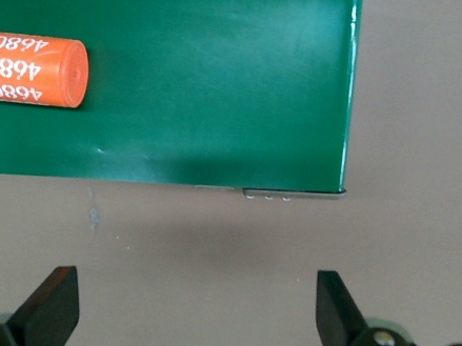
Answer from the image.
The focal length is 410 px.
With a tolerance of 3 centimeters, is the gripper pointed at the green tray @ 221,83?
Options: Yes | No

No

what is distance of the green tray @ 221,83 to the camera
Options: 50 centimeters | 30 centimeters

30 centimeters

